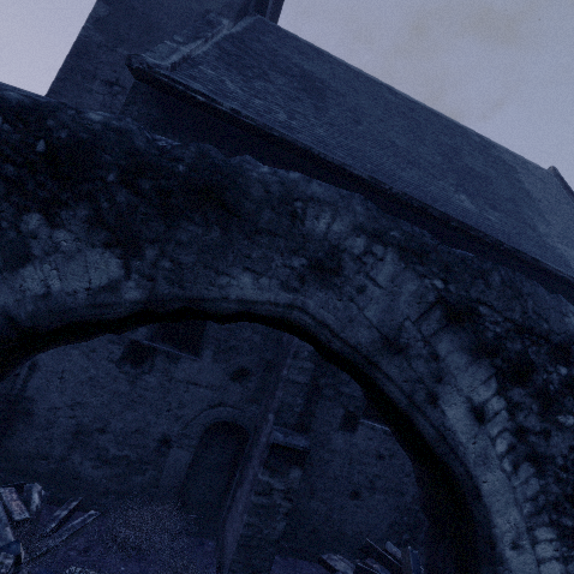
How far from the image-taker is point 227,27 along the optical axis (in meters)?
10.4

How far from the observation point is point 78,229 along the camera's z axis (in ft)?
9.46

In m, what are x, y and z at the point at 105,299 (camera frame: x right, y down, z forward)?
(-1.32, 0.09, 2.88)

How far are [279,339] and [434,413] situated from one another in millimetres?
4451

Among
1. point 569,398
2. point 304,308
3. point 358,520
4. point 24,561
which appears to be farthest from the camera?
point 358,520

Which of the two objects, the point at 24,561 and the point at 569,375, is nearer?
the point at 569,375

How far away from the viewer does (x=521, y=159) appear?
46.4 ft

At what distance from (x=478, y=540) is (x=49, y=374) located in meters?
6.40

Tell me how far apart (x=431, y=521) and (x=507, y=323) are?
6.68ft

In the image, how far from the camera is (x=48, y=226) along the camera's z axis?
286 cm

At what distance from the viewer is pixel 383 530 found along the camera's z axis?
743cm

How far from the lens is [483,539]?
308 cm

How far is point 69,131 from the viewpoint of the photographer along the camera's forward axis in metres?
2.96

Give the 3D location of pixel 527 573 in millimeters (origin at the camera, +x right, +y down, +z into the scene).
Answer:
(1988, 2359, 3069)

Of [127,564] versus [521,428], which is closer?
[521,428]

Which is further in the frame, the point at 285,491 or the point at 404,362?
the point at 285,491

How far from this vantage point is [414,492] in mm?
7650

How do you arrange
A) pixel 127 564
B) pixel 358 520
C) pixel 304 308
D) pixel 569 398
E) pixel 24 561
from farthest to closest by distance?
pixel 358 520 > pixel 127 564 > pixel 24 561 > pixel 569 398 > pixel 304 308

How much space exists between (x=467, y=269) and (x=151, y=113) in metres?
6.41

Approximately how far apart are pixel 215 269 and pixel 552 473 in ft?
10.9

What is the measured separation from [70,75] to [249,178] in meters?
8.85

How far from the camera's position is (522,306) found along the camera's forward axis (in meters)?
3.33

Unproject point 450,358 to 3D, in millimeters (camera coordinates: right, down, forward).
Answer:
(1386, 602, 3170)
